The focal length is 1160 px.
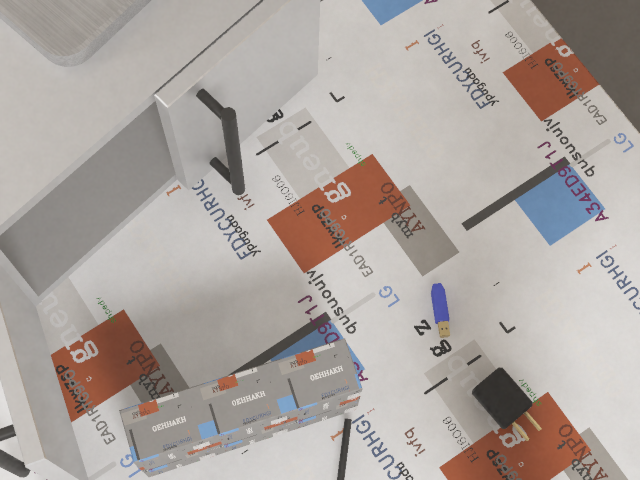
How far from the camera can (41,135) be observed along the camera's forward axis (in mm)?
801

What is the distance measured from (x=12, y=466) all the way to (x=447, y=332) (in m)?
0.347

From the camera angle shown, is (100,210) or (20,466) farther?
(100,210)

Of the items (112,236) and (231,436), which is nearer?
(231,436)

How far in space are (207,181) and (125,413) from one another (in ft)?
0.759

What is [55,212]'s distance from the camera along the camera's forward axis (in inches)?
37.31

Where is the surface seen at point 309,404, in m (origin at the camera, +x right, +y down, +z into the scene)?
(-0.007, 0.117, 0.827)

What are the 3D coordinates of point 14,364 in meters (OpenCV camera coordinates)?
(-0.197, 0.080, 0.751)

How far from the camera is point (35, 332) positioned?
88.0cm

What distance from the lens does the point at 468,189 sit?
97.4cm

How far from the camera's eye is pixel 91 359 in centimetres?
92.3

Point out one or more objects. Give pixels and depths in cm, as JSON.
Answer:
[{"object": "plug", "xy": [440, 309], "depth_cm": 93.0}]

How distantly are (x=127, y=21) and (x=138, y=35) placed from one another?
0.043 ft

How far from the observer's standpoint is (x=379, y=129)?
98.9 centimetres

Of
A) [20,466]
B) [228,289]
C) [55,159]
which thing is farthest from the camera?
[228,289]

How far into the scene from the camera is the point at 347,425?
35.63 inches

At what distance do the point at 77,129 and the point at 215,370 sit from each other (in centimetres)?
23.2

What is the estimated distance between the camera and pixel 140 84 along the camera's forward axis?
0.814 metres
